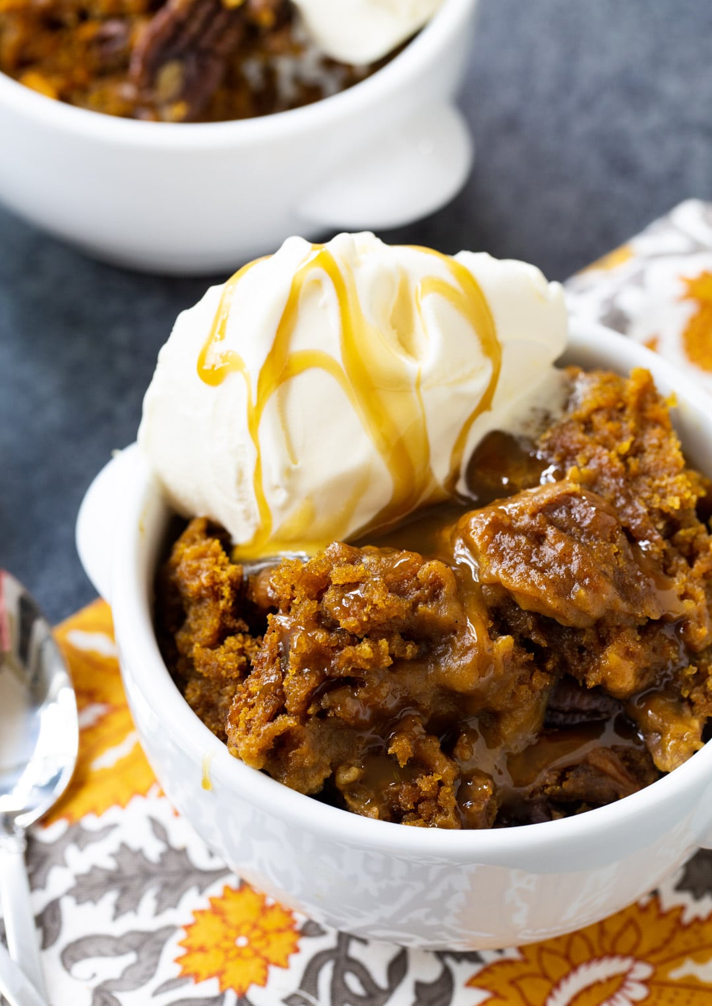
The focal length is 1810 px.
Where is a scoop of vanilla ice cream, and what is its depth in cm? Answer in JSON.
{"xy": [344, 387], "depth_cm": 28.2}
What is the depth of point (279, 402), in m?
0.283
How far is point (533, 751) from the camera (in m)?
0.272
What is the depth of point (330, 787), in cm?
26.9
